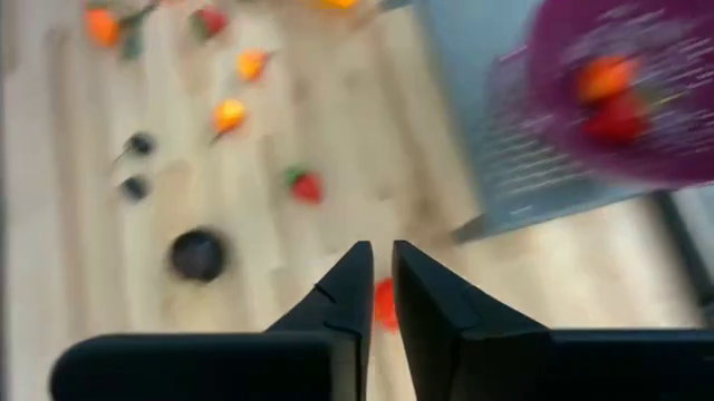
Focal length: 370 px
Lining my fingers up with the small orange fruit at (606, 78) takes a sideways move of 16.2 cm to the right.
To center on the small strawberry at (304, 179), the arm must translate left.
The axial distance from the jaws to the small strawberry at (304, 179) is 28.2 cm.
The estimated depth of the small orange fruit at (606, 78) from the camera is 24.5 cm.
In gripper coordinates, the vertical delta from the gripper's pointing axis to the small orange fruit at (606, 78) is 4.6 cm up.
